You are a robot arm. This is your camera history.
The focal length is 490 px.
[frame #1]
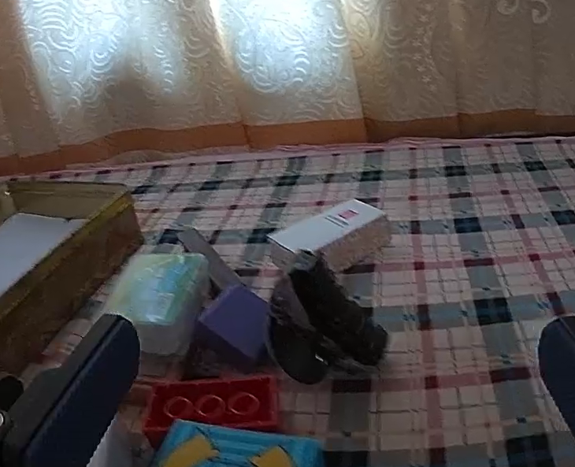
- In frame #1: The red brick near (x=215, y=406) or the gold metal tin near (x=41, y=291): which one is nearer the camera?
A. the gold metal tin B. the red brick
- B
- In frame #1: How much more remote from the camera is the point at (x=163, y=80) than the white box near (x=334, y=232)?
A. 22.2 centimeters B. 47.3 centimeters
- A
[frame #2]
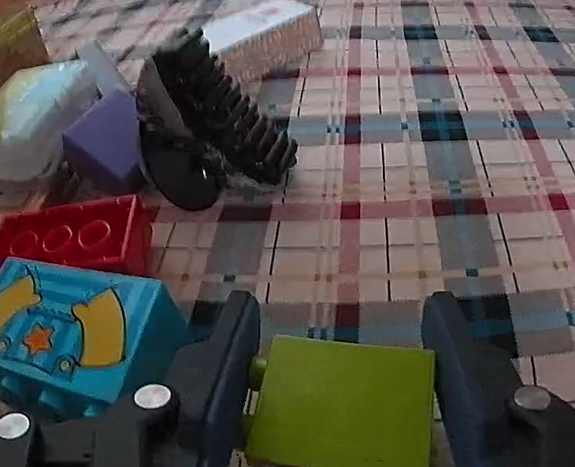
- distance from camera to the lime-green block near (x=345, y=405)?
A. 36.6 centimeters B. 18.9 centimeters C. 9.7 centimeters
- C
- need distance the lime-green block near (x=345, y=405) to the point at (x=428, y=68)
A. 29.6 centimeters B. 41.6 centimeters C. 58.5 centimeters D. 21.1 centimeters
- D
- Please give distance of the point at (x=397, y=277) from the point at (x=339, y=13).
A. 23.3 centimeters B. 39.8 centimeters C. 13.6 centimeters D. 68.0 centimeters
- A
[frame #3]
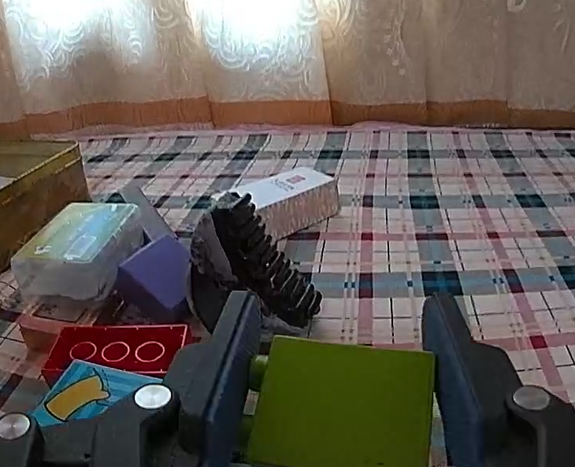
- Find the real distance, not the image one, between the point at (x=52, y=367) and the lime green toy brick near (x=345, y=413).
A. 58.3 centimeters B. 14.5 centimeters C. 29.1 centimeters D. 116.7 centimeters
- B
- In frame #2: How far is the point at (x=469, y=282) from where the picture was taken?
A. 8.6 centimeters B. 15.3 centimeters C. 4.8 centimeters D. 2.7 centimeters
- B
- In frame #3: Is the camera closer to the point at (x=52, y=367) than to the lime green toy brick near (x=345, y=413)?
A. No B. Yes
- A
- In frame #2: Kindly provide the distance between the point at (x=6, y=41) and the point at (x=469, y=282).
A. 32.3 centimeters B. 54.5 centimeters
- A
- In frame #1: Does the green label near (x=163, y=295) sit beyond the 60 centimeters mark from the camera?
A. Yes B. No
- B
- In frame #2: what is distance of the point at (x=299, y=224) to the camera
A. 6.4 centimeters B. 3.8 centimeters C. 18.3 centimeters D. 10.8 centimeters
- C
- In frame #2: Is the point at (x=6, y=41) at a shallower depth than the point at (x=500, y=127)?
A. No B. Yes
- A
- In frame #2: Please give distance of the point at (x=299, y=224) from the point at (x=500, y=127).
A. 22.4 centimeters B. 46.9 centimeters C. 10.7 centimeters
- C
